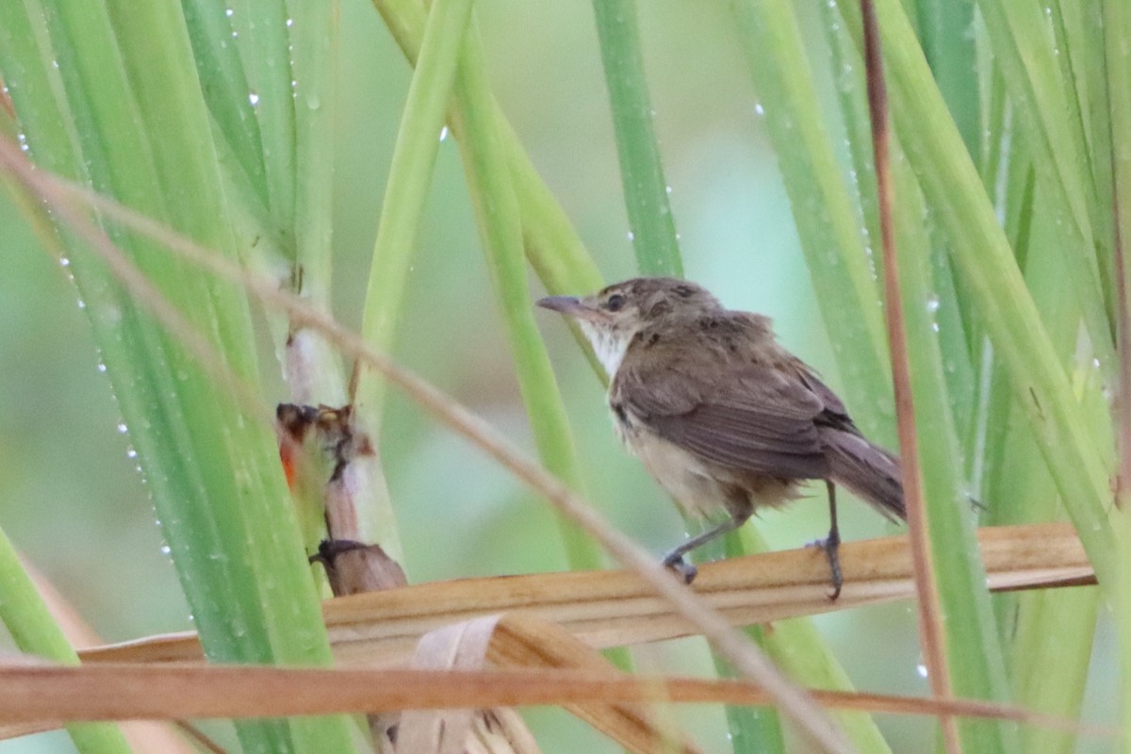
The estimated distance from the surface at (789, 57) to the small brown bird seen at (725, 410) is 20.9 centimeters.
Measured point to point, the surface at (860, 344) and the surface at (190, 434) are 15.0 centimeters apart.
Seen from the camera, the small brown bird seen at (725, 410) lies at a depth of 60.4 centimeters.
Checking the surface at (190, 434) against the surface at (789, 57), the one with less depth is the surface at (190, 434).
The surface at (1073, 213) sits 37.8 centimeters from the camera.
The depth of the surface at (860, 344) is 41.4 centimeters.
